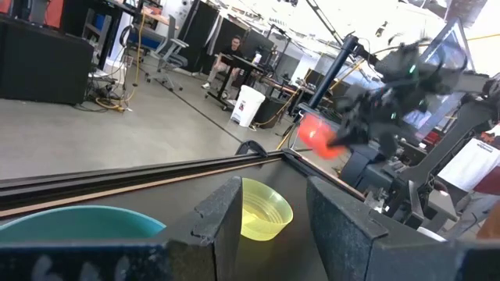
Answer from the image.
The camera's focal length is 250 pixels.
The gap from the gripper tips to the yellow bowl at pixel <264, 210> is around 0.366 meters.
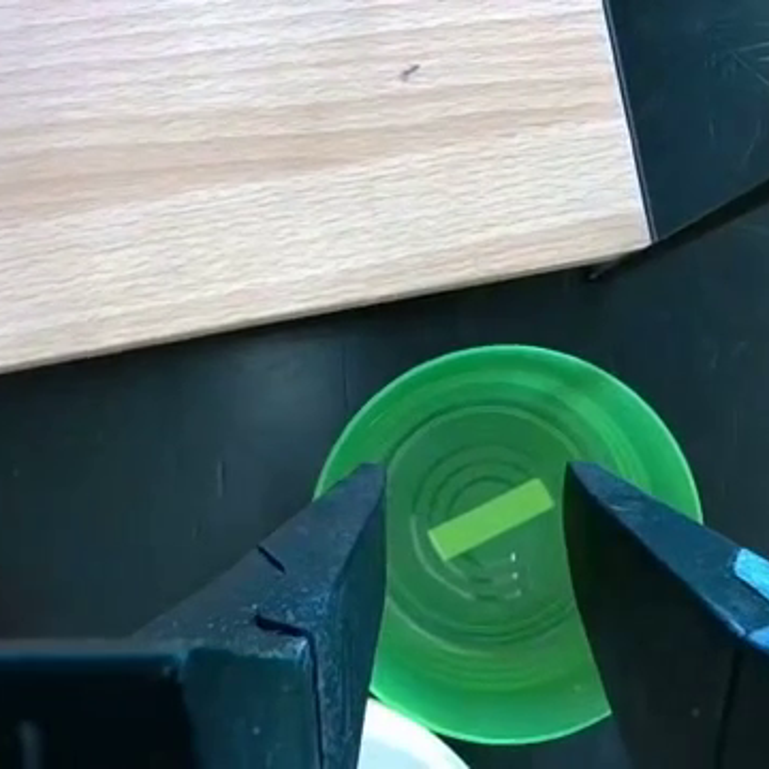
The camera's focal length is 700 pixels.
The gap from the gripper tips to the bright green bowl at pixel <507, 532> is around 0.140 meters.
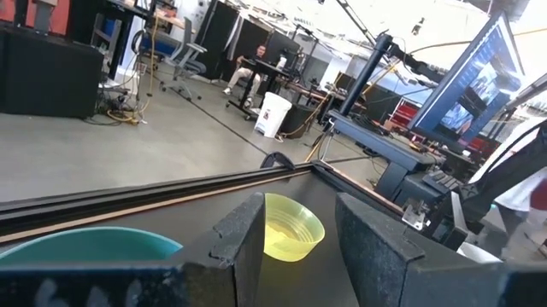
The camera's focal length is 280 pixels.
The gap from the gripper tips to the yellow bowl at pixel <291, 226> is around 0.366 meters.
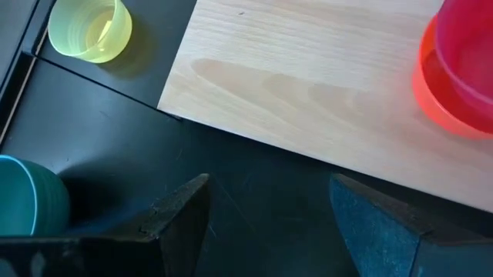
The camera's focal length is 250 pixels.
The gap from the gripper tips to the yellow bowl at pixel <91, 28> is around 0.438 meters.
